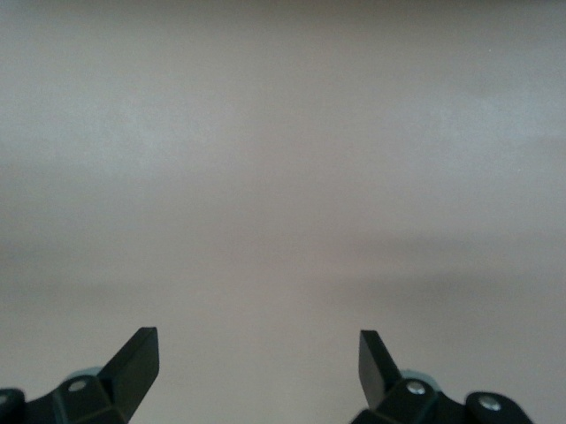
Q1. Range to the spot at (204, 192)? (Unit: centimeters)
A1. 54.9 cm

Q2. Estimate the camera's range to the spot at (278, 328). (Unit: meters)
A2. 0.575 m

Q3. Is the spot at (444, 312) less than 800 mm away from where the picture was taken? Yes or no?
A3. Yes

